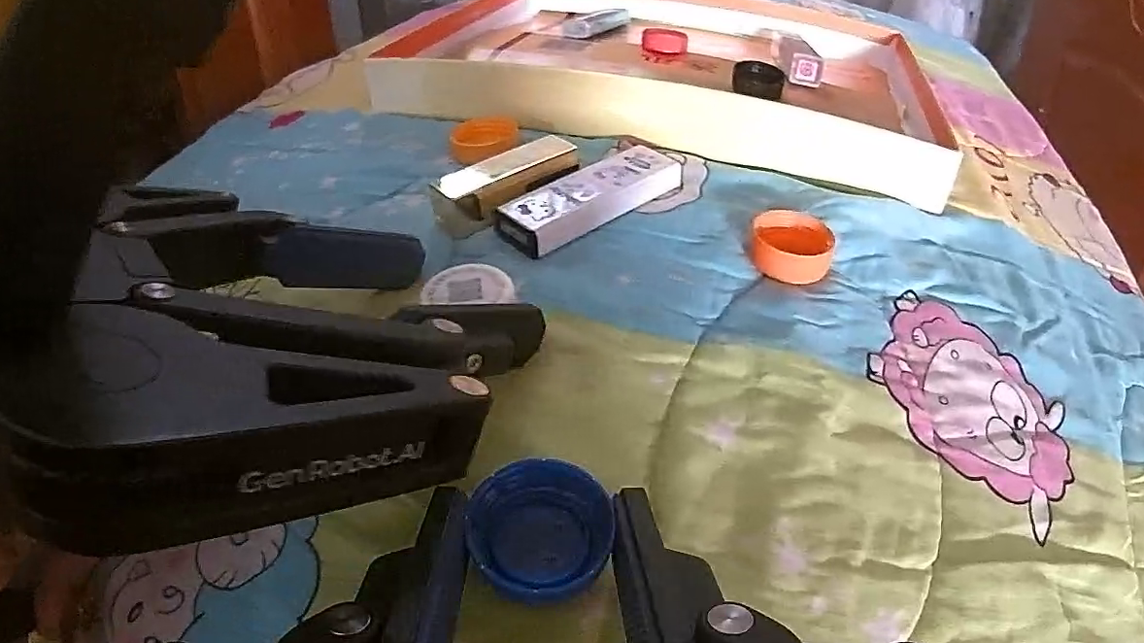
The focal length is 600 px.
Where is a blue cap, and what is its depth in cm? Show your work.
Position in the image: (542, 519)
Endpoints: (540, 458), (540, 602)
Span in pixels = 602 - 458 = 144 px
Physical span ≈ 3.0 cm
Depth = focal length · physical span / span in pixels = 600 · 3.0 / 144 = 12.5 cm
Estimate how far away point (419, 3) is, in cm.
189.6
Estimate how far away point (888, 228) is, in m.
0.212
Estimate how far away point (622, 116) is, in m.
0.257
